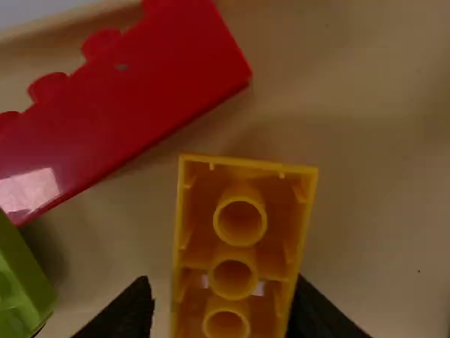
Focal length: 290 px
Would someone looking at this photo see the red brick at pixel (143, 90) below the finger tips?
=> No.
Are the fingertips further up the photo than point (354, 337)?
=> Yes.
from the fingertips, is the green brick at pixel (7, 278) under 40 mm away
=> No.
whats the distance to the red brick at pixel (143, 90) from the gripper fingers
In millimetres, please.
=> 65
